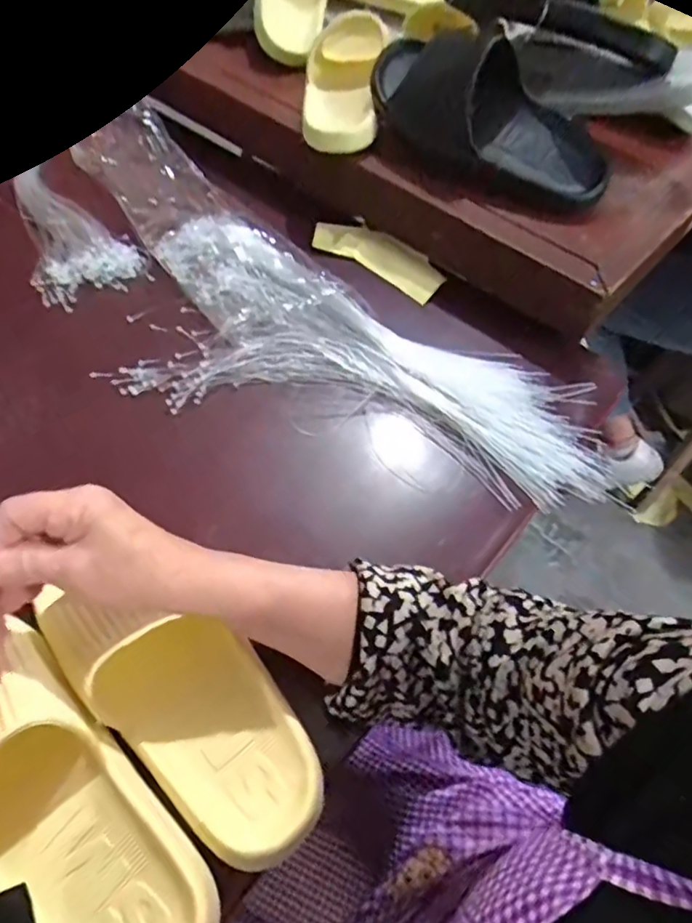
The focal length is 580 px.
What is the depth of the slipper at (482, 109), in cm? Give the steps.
Opposite edges: (416, 56), (597, 201)
True size across the line of sight ≈ 23.8 cm
Size in the image = √((597 − 416)² + (201 − 56)²) = 232 px
Distance from the camera = focal length × true size / size in the image = 580 × 23.8 / 232 = 59.5 cm
